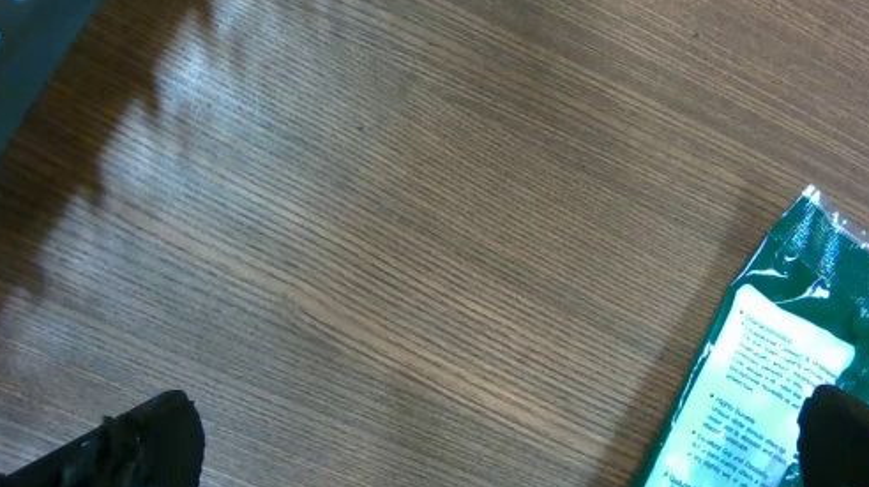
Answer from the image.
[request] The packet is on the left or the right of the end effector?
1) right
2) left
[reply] 1)
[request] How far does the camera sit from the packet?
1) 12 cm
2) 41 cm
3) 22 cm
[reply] 3)
